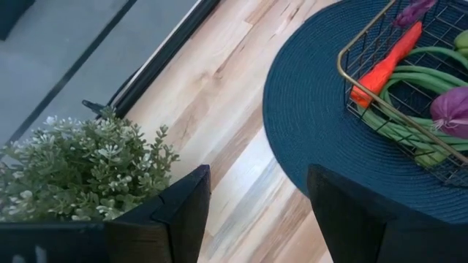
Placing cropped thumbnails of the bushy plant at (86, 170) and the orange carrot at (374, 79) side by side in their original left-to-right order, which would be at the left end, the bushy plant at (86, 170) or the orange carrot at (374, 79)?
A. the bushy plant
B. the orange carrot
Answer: A
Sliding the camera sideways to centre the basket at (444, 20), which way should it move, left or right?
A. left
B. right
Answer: B
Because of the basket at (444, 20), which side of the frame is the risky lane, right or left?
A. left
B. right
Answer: B
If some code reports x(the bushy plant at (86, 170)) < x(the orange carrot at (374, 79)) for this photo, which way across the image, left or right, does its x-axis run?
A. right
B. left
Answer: A
